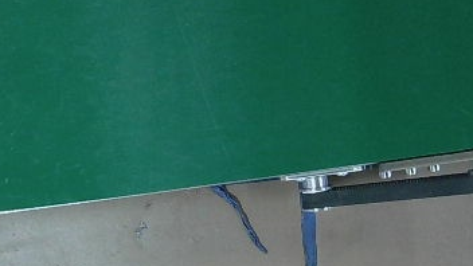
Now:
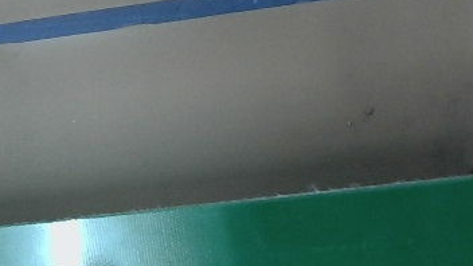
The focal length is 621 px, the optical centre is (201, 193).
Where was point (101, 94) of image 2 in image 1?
out of view
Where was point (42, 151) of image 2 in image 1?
out of view
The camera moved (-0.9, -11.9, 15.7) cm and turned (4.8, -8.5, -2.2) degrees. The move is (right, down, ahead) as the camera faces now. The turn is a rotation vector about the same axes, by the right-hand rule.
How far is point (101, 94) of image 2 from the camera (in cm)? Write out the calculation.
Same point in image 1: out of view, so can't triangulate
Estimated depth ~ 29.4 cm
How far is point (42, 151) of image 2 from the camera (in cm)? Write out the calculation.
Same point in image 1: out of view, so can't triangulate
Estimated depth ~ 30.0 cm
